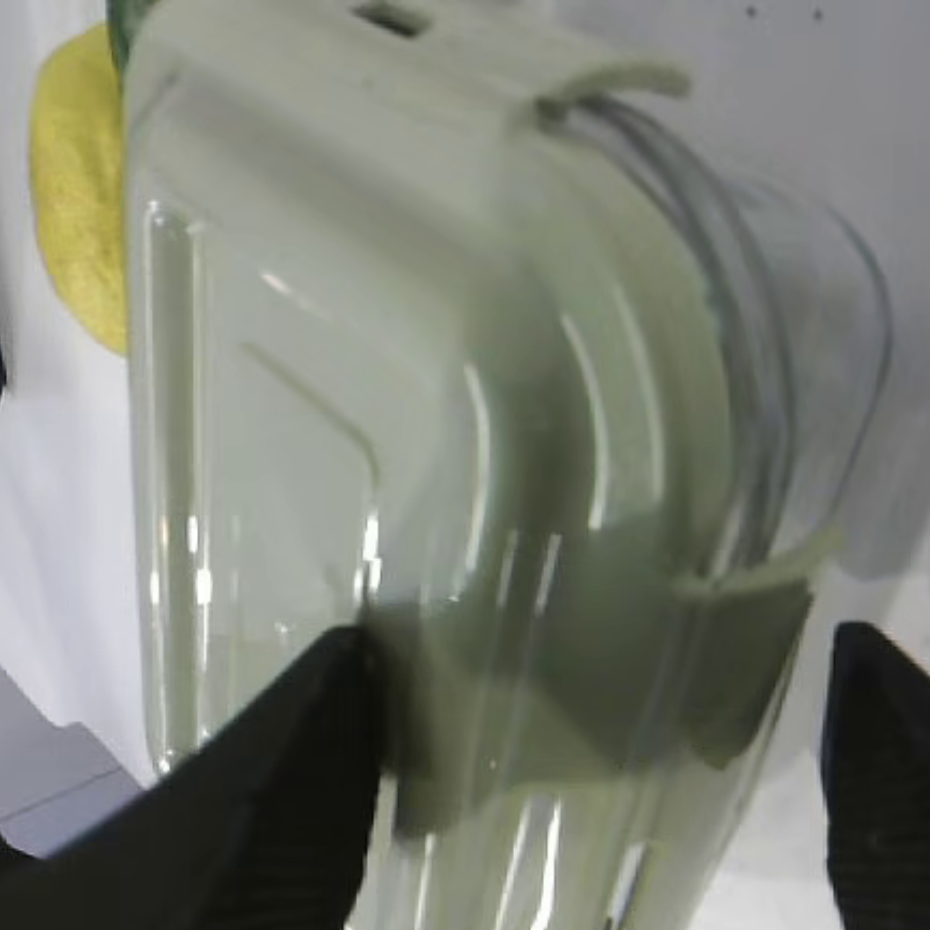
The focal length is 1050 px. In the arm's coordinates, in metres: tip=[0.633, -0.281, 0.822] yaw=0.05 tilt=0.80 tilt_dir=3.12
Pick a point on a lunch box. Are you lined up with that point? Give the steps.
Lunch box: at (432, 387)
Where the gripper would land if it went straight down: (596, 697)
Gap right in the picture ≈ -0.001 m
Gap up in the picture ≈ 0.041 m
Picture right, in the arm's axes = (cos(yaw), sin(yaw)) = (cos(0.05), sin(0.05)) = (0.999, 0.050)
Picture up, in the arm's axes = (-sin(yaw), cos(yaw)) = (-0.050, 0.999)
Move = gap right × picture right + gap up × picture up = -0.001 × (0.999, 0.050) + 0.041 × (-0.050, 0.999) = (-0.003, 0.041) m
Goal = tip + move = (0.633, -0.281) + (-0.003, 0.041) = (0.630, -0.240) m
Distance to move = √((-0.003)² + 0.041²) = 0.041 m
Lined up (within 0.02 m)? 0.041 ≥ 0.02, so no
